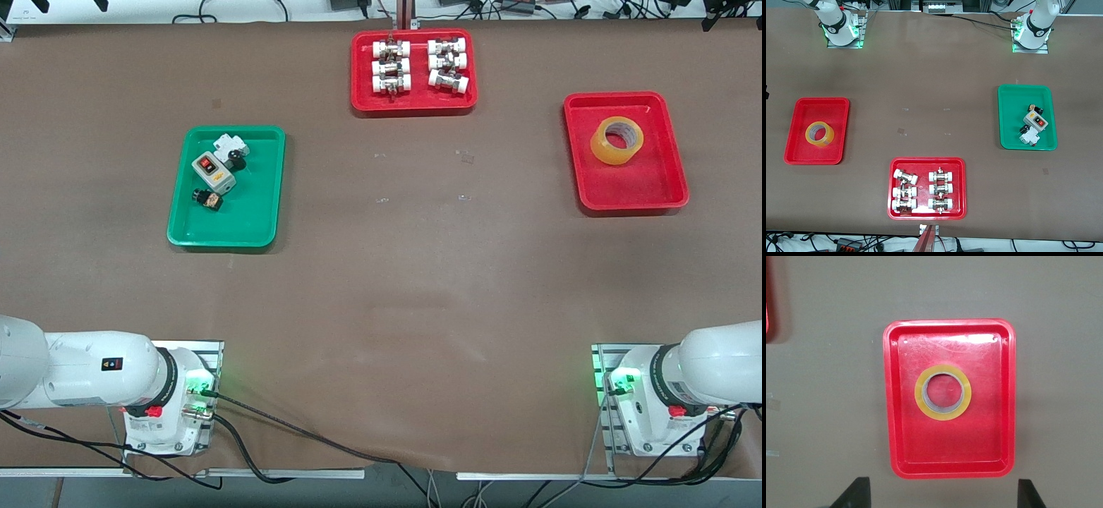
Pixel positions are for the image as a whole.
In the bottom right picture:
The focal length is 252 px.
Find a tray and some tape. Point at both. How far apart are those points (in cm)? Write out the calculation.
Tray: at (981, 439), depth ≈ 55.8 cm
Tape: at (919, 393), depth ≈ 49.2 cm
Offset across the image ≈ 16.1 cm
Depth offset = 55.8 - 49.2 = 6.6 cm
Straight-line distance = √(offset across the image² + depth offset²) = √(16.1² + 6.6²) = 17.4 cm
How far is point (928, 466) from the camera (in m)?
0.56
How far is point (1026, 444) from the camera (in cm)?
56.3
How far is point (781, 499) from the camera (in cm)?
57.5
